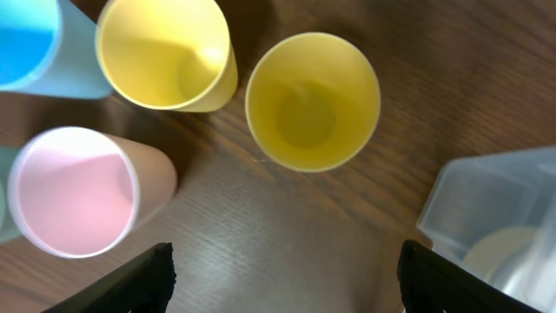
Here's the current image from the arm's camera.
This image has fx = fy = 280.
<question>What distance separates the pale pink plastic cup from the camera? In mm, please.</question>
<answer>The distance between the lens and the pale pink plastic cup is 218mm.</answer>
<question>Is the pale pink plastic cup sitting left or right of the fingertips?</question>
<answer>With the gripper as reference, the pale pink plastic cup sits to the left.</answer>
